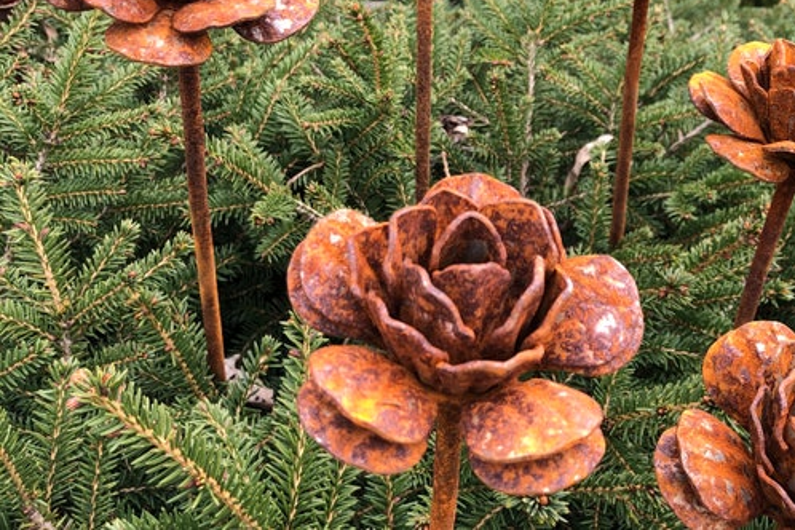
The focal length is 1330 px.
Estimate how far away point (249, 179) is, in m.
0.755
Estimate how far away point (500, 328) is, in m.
0.434
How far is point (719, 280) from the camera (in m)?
0.758
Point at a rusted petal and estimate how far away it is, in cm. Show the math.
Location: (543, 470)
Edges: (481, 481), (602, 455)
Apparent span = √((602 - 481)² + (481 - 455)²) = 124 px
Real span ≈ 4.0 cm
Depth = focal length × real span / apparent span = 1330 × 4.0 / 124 = 42.9 cm
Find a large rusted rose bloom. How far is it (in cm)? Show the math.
Location: (460, 334)
Edges: (291, 292), (620, 366)
Apparent span = √((620 - 291)² + (366 - 292)²) = 337 px
Real span ≈ 11.1 cm
Depth = focal length × real span / apparent span = 1330 × 11.1 / 337 = 43.8 cm
